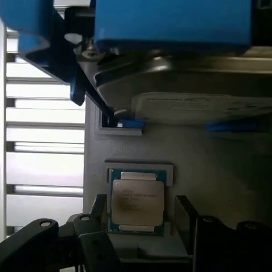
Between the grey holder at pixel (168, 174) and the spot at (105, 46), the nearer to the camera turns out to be the spot at (105, 46).
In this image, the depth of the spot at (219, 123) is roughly 18 centimetres.
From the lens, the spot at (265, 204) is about 19 centimetres away.
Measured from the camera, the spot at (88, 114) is 19 centimetres away.
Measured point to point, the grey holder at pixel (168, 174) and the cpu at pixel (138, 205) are 3 centimetres apart.
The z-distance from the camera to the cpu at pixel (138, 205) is 18 centimetres.
